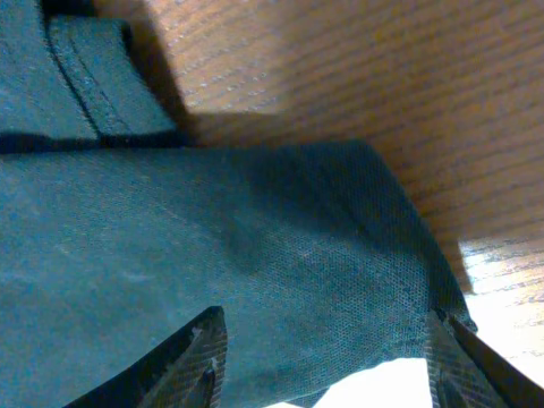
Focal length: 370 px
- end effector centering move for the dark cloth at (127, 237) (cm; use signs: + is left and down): (6.5, -1.1)
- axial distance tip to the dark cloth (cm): 3.2
